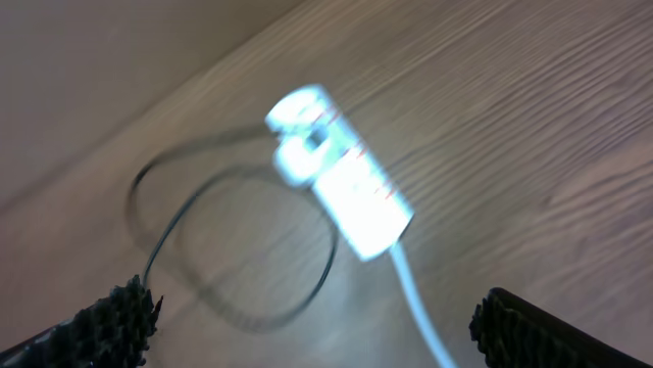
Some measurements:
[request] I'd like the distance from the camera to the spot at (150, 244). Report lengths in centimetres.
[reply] Its depth is about 41.6 cm.
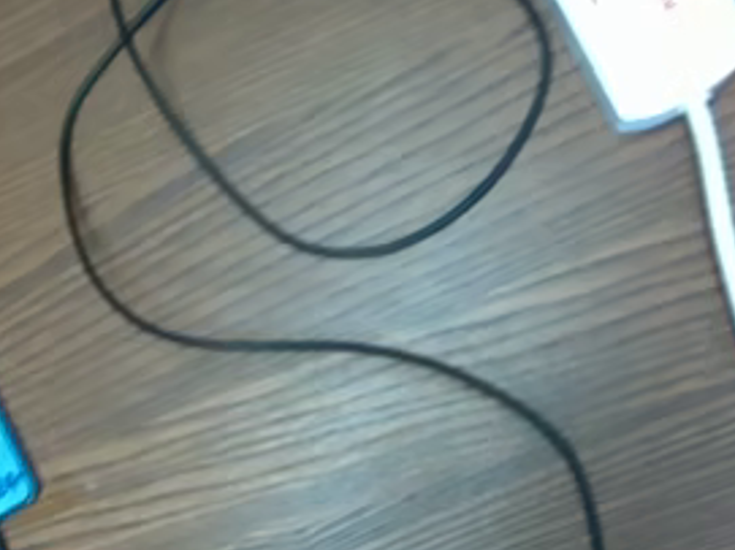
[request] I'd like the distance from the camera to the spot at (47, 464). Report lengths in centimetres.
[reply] Its depth is about 43.1 cm.
